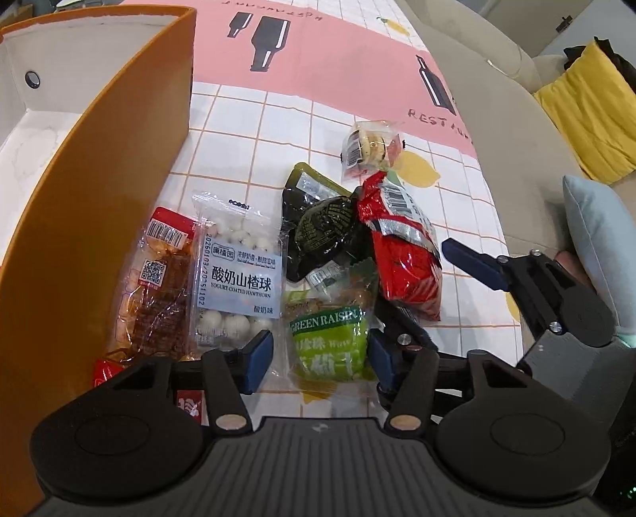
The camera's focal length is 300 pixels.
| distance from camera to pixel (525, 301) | 138 mm |
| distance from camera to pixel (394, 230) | 152 mm |
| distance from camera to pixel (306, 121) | 255 mm |
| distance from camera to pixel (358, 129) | 230 mm |
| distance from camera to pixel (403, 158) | 282 mm |
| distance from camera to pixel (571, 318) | 117 mm |
